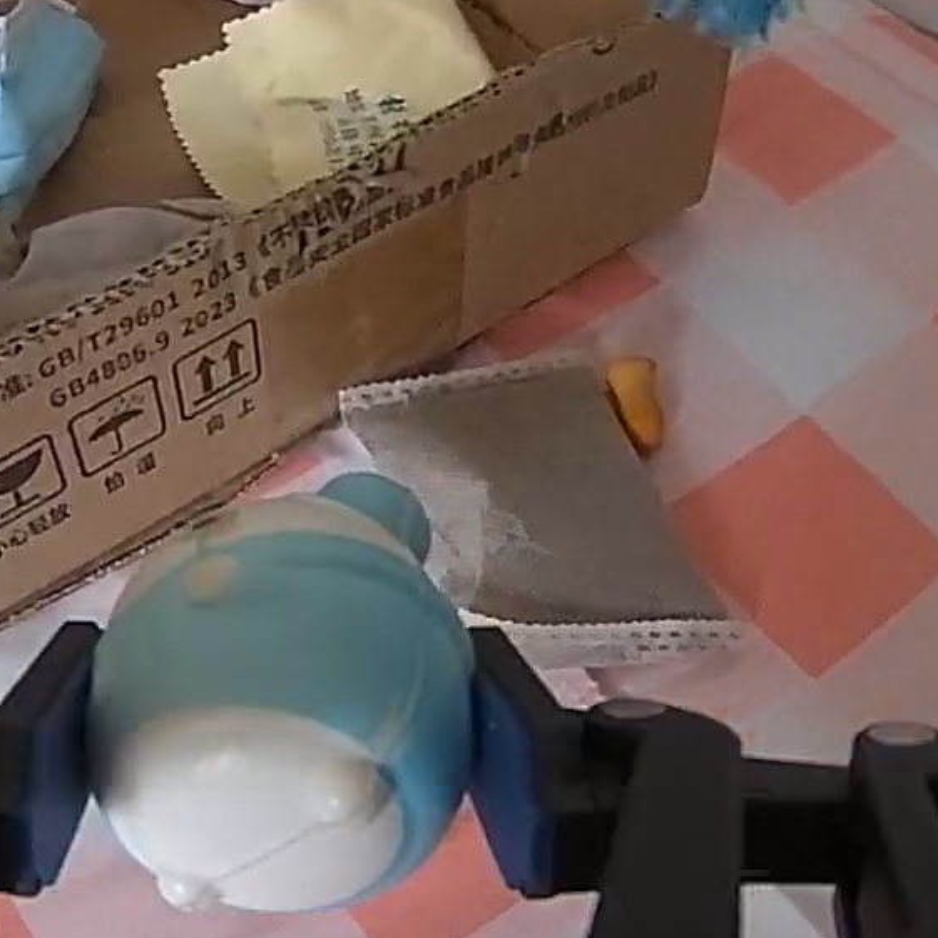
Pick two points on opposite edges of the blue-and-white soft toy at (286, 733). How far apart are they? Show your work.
Actual size ≈ 4.2 cm
Edge pixels: (218, 515), (339, 904)
Apparent size = √((339 − 218)² + (904 − 515)²) = 407 px
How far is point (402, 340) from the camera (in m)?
0.29
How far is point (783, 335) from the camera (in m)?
0.31
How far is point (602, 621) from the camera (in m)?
0.24
